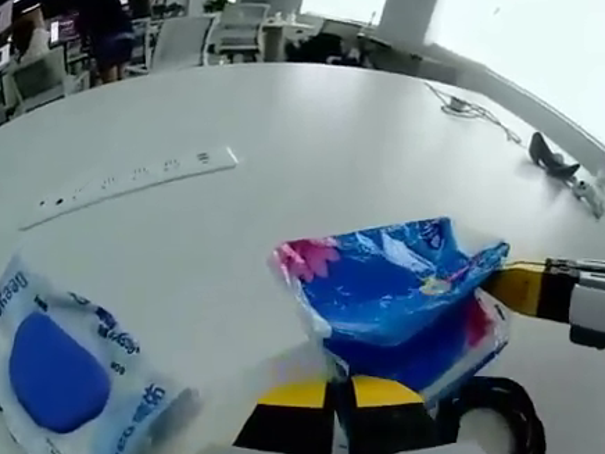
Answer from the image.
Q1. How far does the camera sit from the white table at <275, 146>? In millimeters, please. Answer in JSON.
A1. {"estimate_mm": 397}

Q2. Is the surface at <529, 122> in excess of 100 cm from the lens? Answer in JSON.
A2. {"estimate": true}

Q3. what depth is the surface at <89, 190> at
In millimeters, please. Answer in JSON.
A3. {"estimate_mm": 286}

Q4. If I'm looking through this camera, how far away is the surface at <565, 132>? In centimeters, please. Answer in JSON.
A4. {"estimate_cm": 128.8}

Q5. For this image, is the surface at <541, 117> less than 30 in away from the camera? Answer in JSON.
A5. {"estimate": false}

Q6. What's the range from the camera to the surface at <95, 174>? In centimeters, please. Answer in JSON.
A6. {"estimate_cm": 31.0}

